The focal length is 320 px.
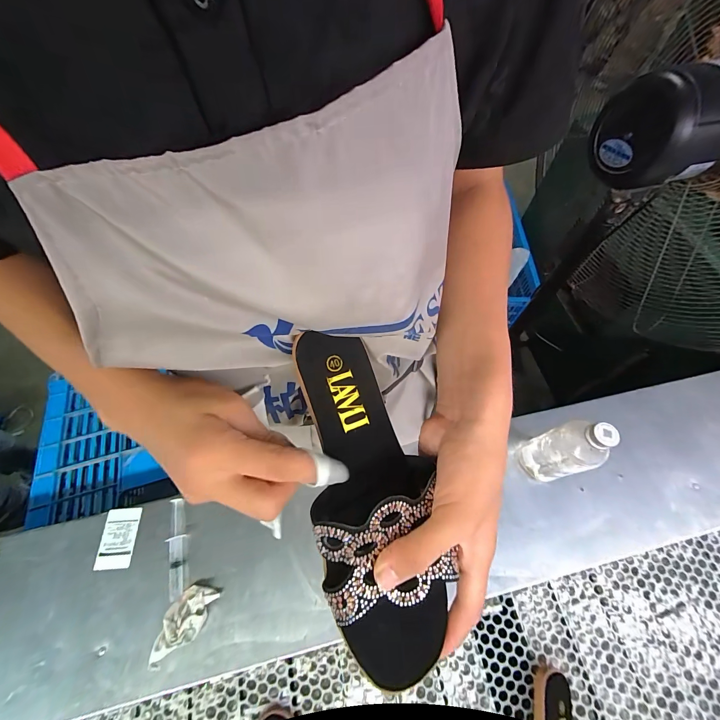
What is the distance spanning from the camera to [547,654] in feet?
1.485

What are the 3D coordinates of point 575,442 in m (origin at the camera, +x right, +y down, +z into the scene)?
(0.288, 0.110, 0.431)

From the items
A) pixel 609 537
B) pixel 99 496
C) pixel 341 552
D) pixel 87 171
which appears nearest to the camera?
pixel 87 171

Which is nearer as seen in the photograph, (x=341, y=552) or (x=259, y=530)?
(x=341, y=552)

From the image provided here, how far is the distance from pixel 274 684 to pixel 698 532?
26.35 inches

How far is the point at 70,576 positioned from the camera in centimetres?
46.8

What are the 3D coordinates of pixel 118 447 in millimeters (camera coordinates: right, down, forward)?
(-495, 178, 660)

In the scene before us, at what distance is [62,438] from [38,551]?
0.873ft

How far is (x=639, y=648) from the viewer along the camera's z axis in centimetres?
45.7

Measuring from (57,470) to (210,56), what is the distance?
32.32 inches

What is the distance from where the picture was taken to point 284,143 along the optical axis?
118 mm

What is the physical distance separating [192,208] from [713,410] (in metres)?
0.909

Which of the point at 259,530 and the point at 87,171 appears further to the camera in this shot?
the point at 259,530

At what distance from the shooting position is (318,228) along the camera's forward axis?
150mm

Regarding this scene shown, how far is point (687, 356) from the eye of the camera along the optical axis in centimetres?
89.3

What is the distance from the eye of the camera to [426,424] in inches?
10.05

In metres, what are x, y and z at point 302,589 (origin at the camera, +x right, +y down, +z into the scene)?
(-0.083, 0.329, 0.463)

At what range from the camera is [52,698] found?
407 mm

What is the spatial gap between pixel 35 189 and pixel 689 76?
2.234 feet

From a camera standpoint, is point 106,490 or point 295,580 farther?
point 106,490

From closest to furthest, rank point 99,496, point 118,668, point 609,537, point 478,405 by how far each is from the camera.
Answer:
point 478,405 < point 118,668 < point 609,537 < point 99,496

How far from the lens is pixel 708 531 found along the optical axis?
51.3 cm

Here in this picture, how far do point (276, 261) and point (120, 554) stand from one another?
56.8cm
